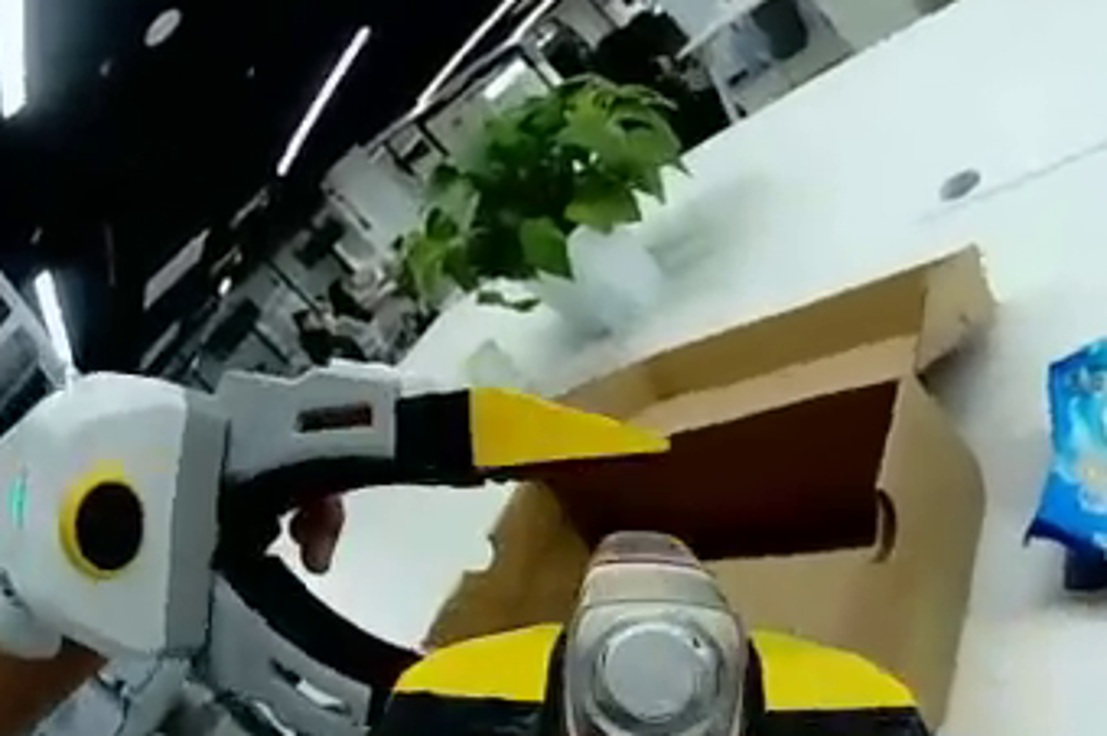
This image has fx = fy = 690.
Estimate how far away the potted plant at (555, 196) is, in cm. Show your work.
Physical span ≈ 23.8 cm
Edges: (433, 176), (639, 211)
Span in the image = sqrt((639 - 433)^2 + (211 - 176)^2) = 209 px
Depth = focal length * physical span / span in the image = 690 * 23.8 / 209 = 78.6 cm
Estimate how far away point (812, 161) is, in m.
0.827
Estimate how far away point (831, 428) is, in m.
0.311
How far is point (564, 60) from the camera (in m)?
5.853
